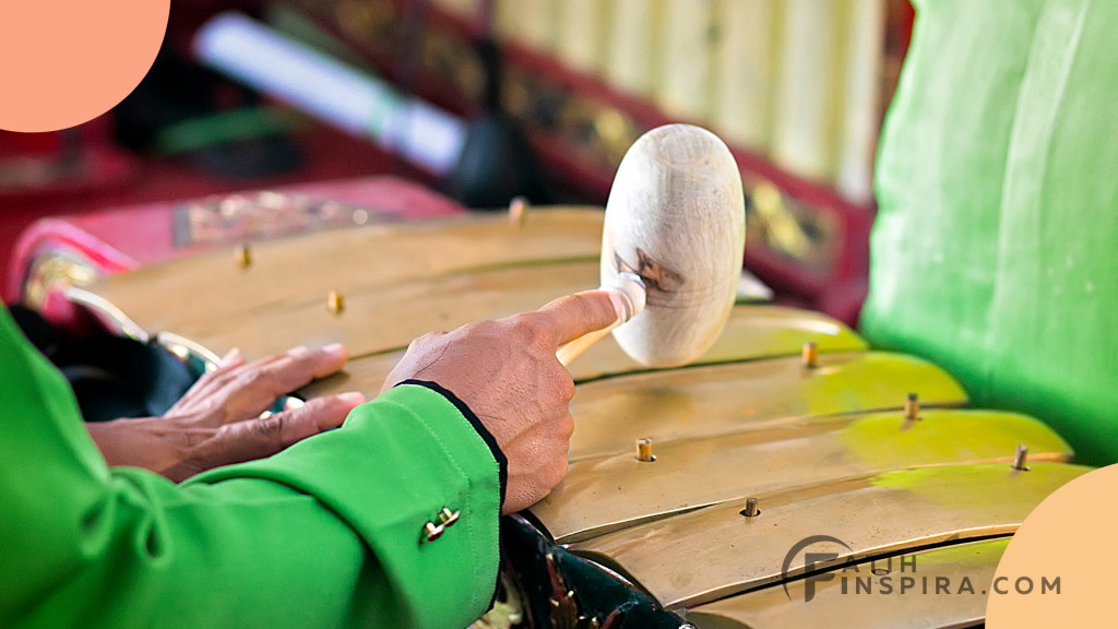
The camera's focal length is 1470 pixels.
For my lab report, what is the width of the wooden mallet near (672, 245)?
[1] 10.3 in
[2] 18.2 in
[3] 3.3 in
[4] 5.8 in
[3] 3.3 in
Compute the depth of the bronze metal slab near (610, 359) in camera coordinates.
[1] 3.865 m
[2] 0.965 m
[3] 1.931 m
[2] 0.965 m
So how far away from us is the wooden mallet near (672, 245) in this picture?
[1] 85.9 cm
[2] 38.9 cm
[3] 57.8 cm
[1] 85.9 cm
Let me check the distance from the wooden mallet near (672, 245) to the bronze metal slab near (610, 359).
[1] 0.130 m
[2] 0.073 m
[1] 0.130 m
